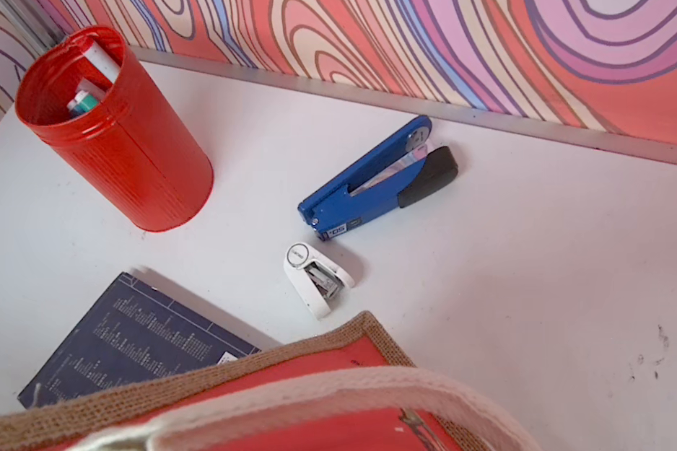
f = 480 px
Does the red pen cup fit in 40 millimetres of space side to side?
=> no
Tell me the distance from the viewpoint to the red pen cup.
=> 432 millimetres
